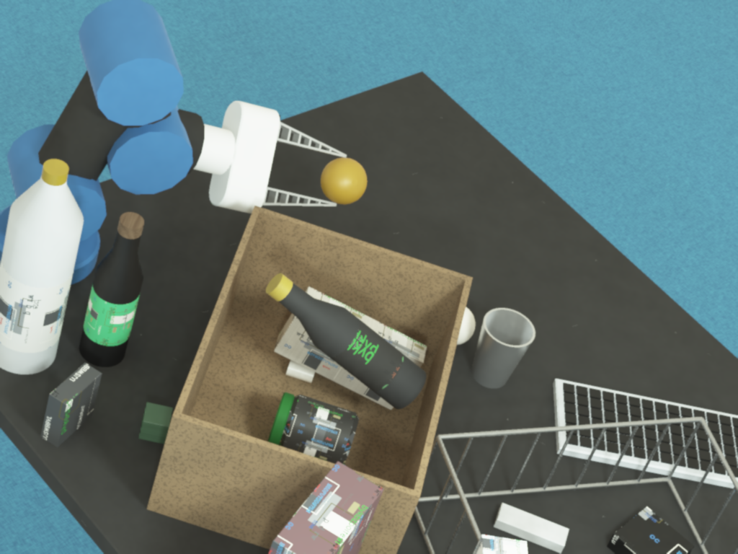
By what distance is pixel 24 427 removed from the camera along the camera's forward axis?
2378 millimetres

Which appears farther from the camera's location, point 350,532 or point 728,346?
point 728,346

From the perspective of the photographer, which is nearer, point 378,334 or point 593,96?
point 378,334

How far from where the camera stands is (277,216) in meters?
2.517

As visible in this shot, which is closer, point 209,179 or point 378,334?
point 378,334

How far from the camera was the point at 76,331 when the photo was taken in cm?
251.6

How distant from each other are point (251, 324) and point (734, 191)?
2.158 metres

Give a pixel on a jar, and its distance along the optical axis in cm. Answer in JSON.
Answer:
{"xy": [313, 428], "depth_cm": 240.1}

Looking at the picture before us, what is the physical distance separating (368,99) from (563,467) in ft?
2.473

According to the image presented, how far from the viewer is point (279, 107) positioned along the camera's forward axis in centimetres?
429.0

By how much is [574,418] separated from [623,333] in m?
0.225

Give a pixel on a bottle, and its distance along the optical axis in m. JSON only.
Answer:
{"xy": [37, 270], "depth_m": 2.317}

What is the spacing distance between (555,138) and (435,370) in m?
2.027

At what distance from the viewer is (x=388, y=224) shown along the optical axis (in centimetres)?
282.7

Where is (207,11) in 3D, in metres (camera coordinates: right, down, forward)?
(-0.375, -0.613, 4.477)

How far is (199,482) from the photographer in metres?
2.286

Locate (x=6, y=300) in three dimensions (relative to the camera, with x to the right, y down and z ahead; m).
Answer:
(-0.443, 0.029, 2.365)

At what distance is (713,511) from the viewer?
2574 millimetres

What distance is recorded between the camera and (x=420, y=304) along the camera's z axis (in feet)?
8.413
